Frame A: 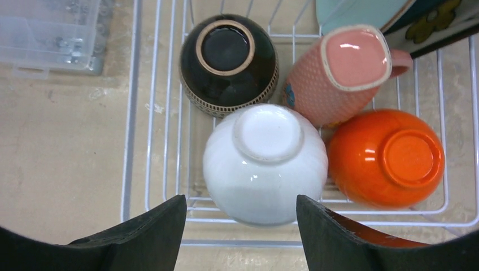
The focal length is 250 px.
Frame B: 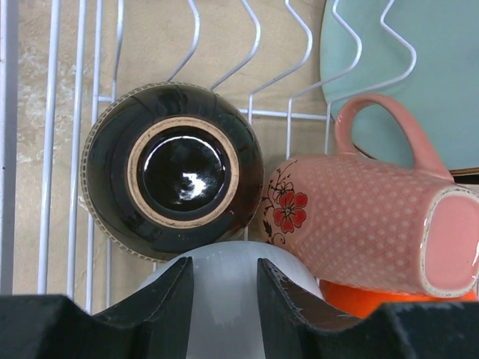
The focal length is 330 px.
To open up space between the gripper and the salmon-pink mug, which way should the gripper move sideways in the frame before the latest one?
left
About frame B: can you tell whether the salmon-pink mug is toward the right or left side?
right
